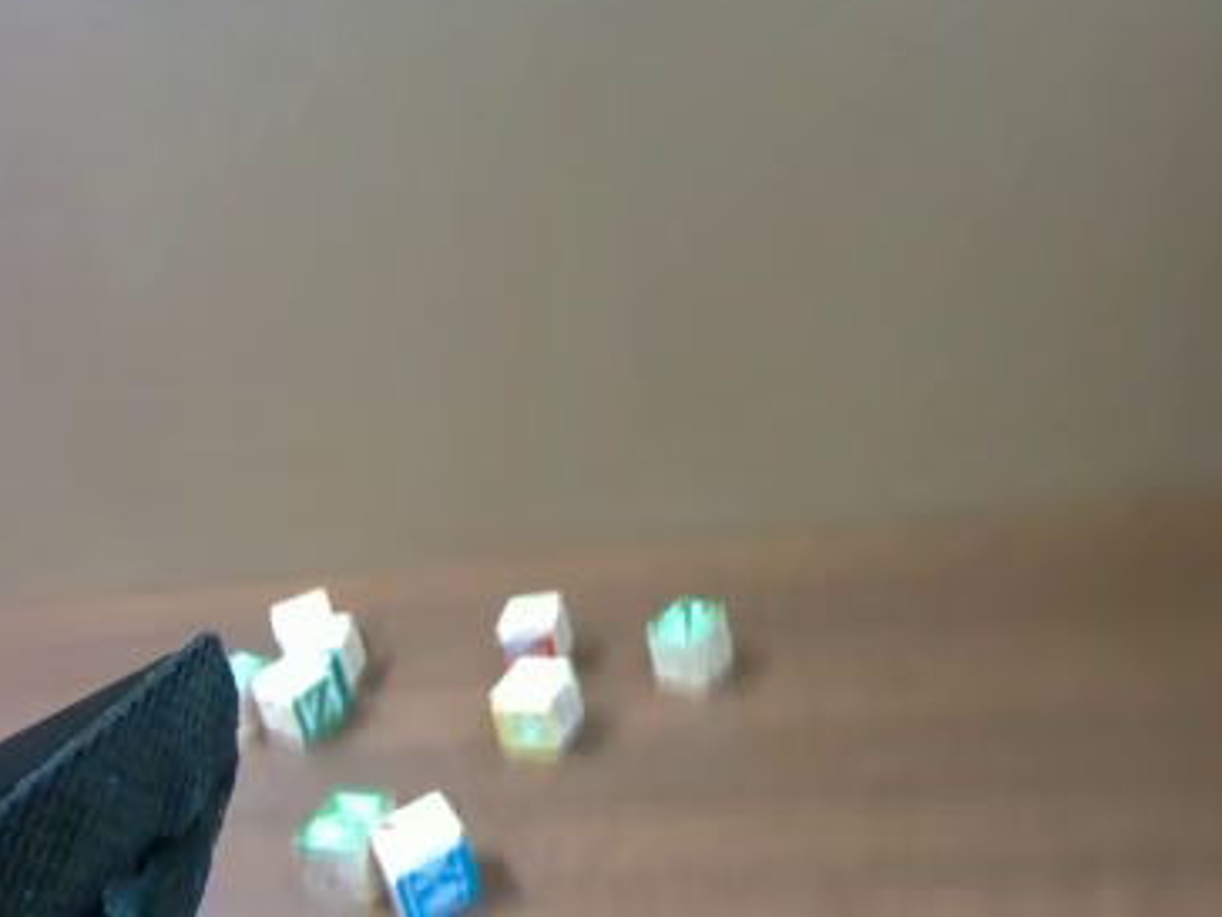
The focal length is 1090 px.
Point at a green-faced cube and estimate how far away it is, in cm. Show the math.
Location: (686, 633)
Opposite edges: (689, 599), (689, 693)
Size in pixels = 693 − 599 = 94 px
True size ≈ 4.5 cm
Distance from the camera = focal length × true size ÷ size in pixels = 1090 × 4.5 ÷ 94 = 52.2 cm
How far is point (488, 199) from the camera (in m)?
0.619
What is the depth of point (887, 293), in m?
0.613
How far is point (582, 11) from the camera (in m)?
0.579
